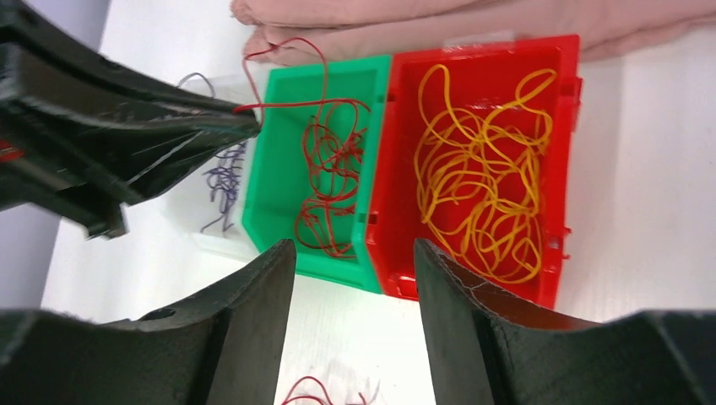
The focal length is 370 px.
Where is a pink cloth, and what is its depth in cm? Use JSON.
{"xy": [620, 25], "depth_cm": 25.0}
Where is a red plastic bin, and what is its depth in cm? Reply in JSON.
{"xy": [488, 67], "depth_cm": 24.3}
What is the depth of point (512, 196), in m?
0.276
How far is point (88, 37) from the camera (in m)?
0.676
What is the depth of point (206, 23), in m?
0.517
